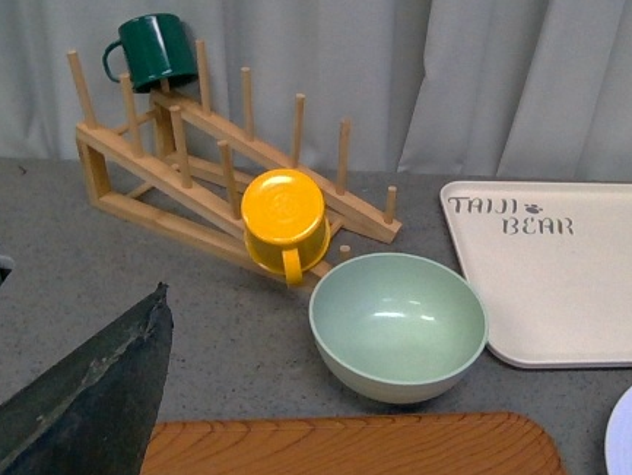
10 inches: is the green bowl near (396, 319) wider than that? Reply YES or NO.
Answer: NO.
